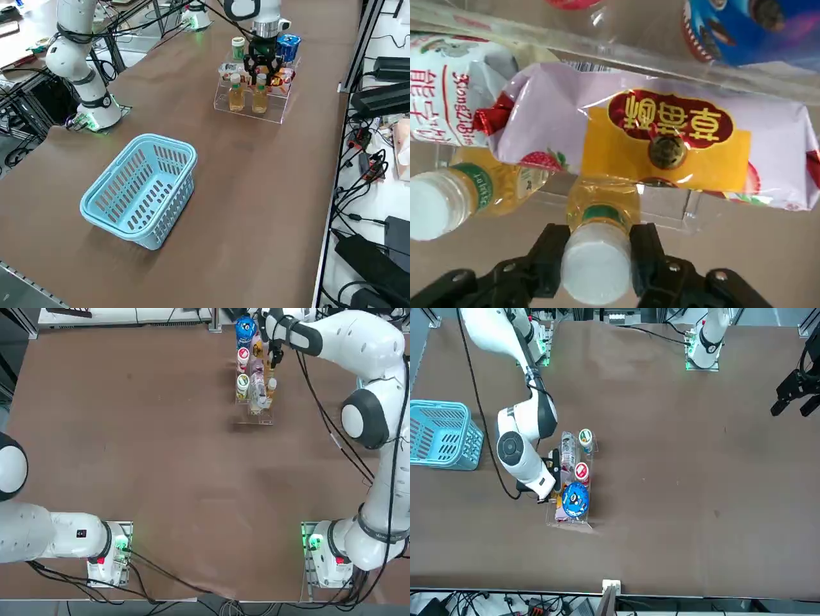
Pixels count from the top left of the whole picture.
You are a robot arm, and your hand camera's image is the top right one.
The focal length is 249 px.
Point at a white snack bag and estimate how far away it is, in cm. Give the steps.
Location: (448, 96)
Opposite edges: (460, 144), (464, 38)
Apparent size = √((464 − 460)² + (144 − 38)²) = 106 px
Physical size ≈ 5.8 cm
Distance from the camera = focal length × physical size ÷ apparent size = 249 × 5.8 ÷ 106 = 13.6 cm
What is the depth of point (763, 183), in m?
0.122
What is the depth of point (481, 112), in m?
0.117
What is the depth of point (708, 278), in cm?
9.0
